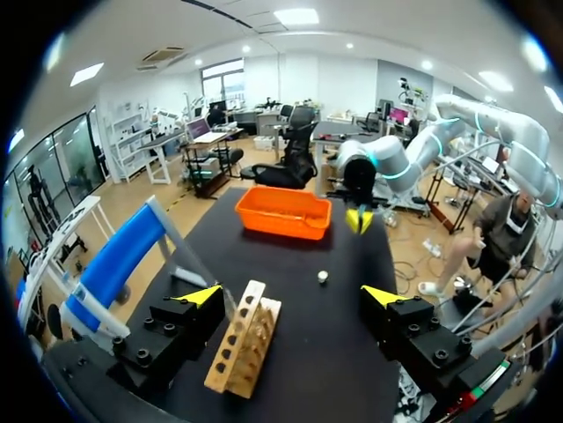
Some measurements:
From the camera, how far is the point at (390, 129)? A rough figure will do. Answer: Roughly 3.80 m
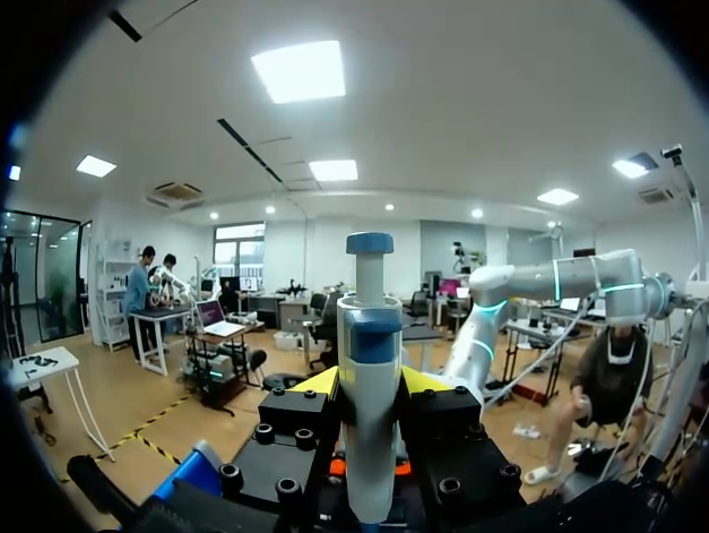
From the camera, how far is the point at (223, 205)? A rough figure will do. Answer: Roughly 3.92 m
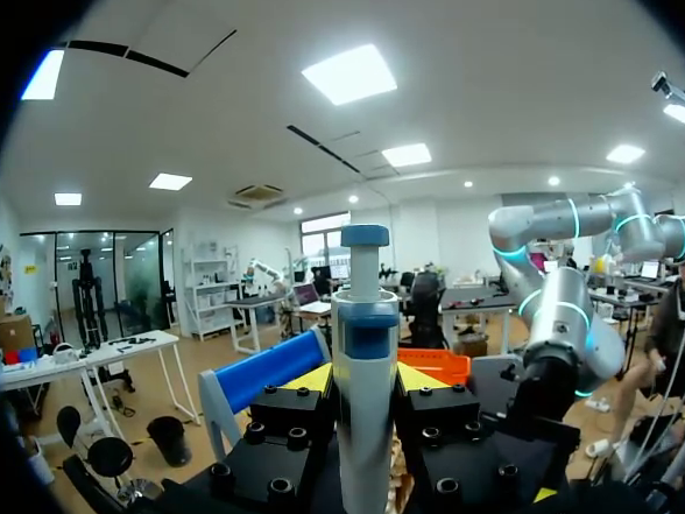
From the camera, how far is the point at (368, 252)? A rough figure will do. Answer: Roughly 0.09 m
